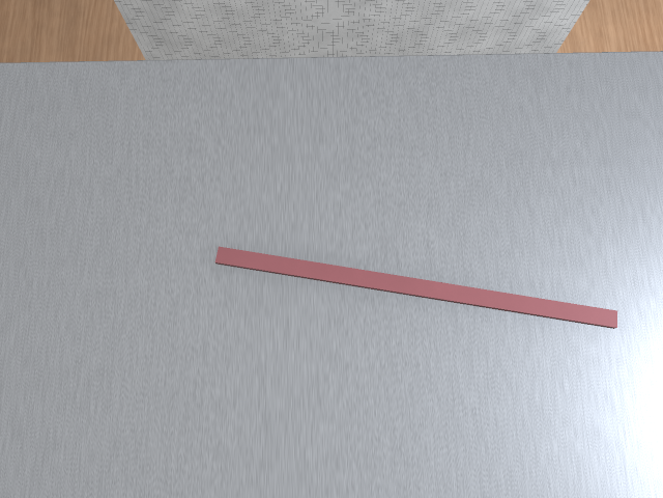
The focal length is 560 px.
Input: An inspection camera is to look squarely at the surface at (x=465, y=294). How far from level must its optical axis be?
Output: 90°
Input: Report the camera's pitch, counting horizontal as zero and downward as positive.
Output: 74°
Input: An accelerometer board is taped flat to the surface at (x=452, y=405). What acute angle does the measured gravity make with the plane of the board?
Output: 90°
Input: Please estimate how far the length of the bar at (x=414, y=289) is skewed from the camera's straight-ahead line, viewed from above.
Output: 81°
